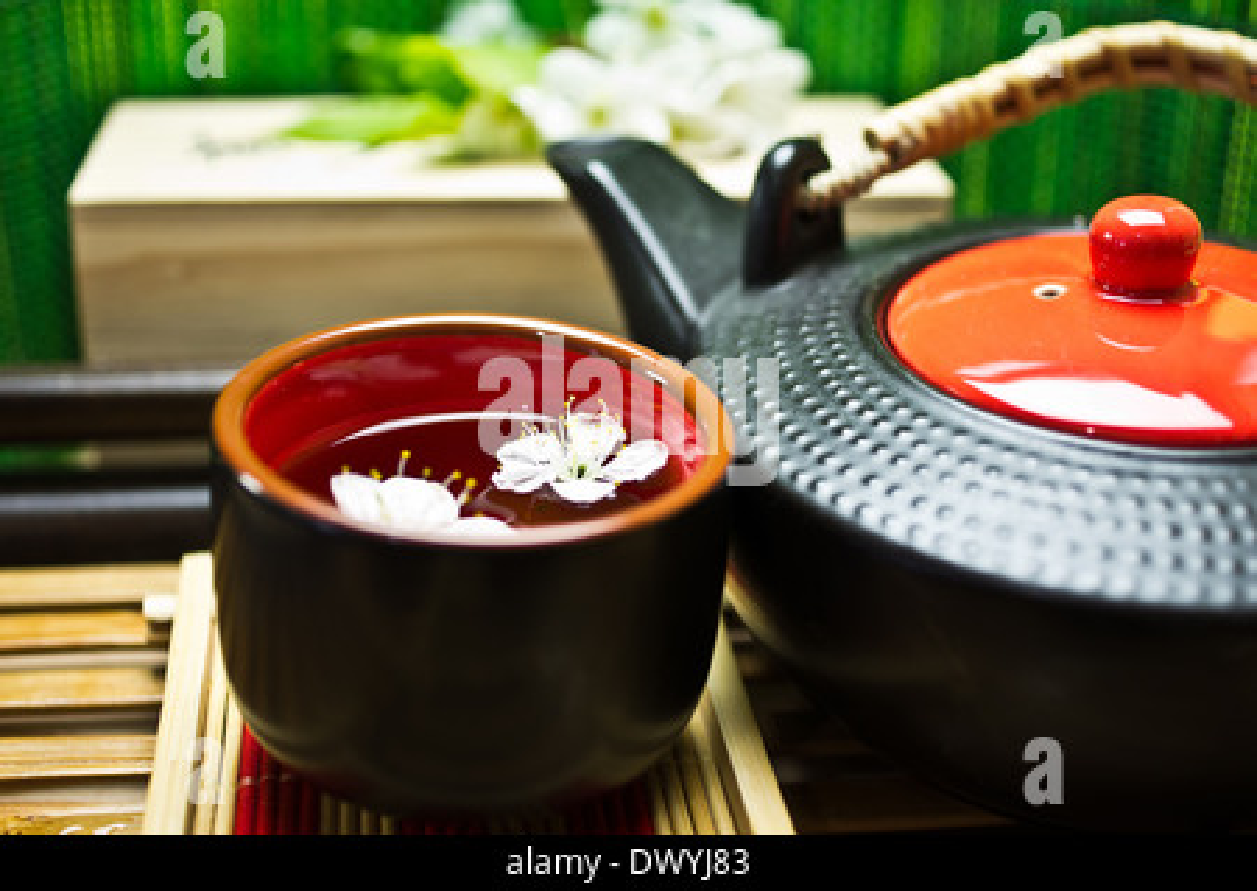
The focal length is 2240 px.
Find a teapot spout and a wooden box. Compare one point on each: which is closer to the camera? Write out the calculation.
Teapot spout: pixel (655, 236), depth ~ 40.4 cm
Wooden box: pixel (356, 233), depth ~ 54.2 cm
Depths: 40.4 < 54.2
Answer: teapot spout
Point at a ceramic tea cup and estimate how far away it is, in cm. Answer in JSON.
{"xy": [470, 557], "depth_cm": 29.6}
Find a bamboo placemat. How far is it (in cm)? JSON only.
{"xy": [283, 800], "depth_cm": 33.8}
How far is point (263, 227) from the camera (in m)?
0.538
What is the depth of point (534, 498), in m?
0.341
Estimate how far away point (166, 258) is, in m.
0.542
